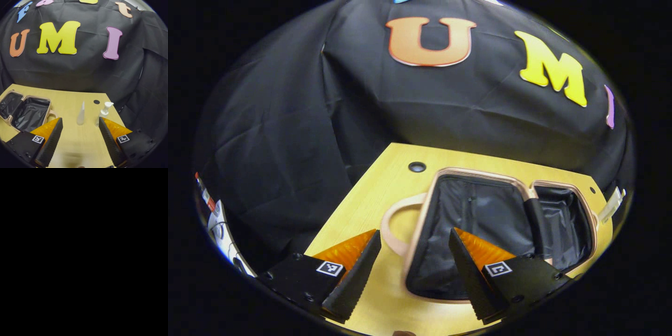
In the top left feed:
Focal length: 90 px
the white pump bottle at (104, 111) z-depth: 15.0 inches
sensor-to-suitcase at (23, 110) distance: 16.7 inches
the spot at pixel (27, 115) camera range: 15.9 inches
extra camera distance the spot at pixel (105, 57) compared to the spot at pixel (31, 106): 5.6 inches
distance from camera to the spot at pixel (76, 20): 18.4 inches
the spot at pixel (78, 88) depth (from camera): 29.9 inches
real distance the spot at pixel (19, 53) to the suitcase at (23, 110): 23.7 inches
